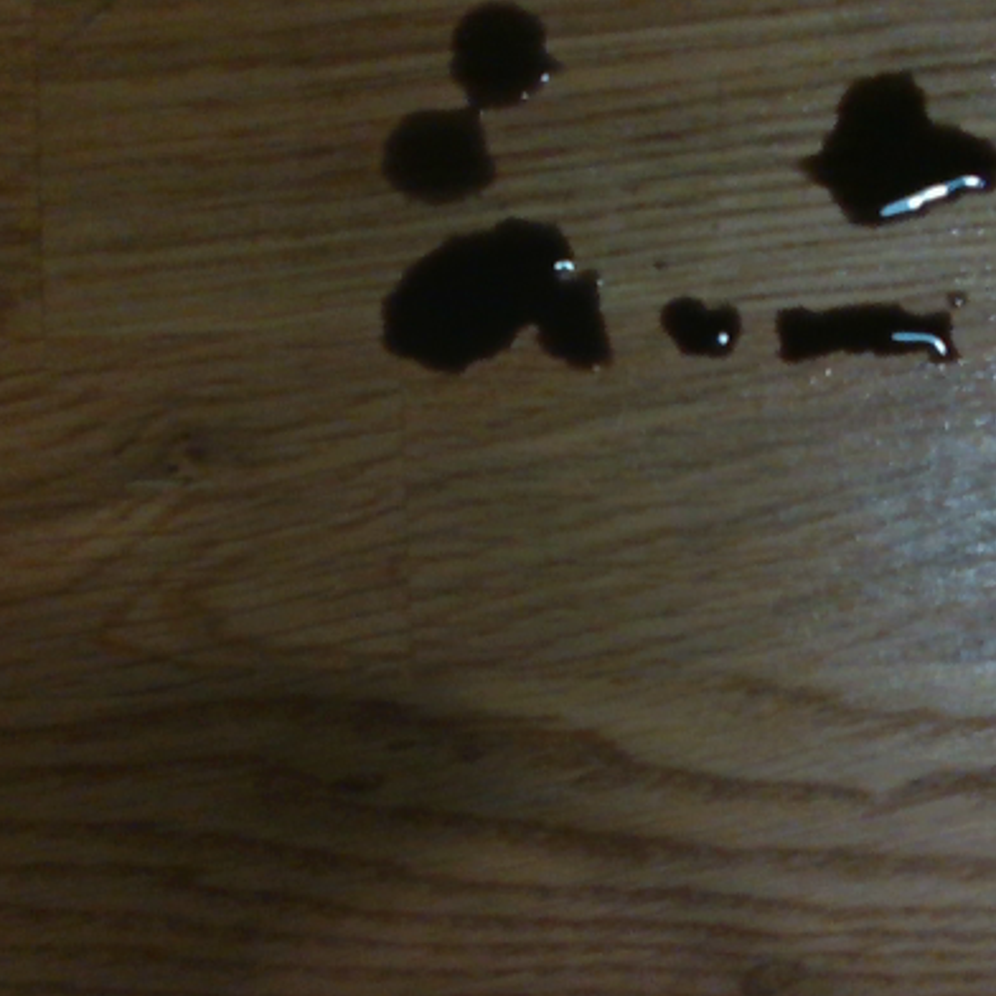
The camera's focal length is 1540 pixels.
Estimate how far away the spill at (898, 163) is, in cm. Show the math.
Physical size ~ 1.4 cm
Edges: (851, 220), (933, 123)
Size in pixels = sqrt((933 - 851)**2 + (220 - 123)**2) = 127 px
Depth = focal length * physical size / size in pixels = 1540 * 1.4 / 127 = 17.0 cm
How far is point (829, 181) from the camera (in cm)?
17.7
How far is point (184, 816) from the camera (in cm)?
17.4
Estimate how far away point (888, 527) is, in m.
0.17
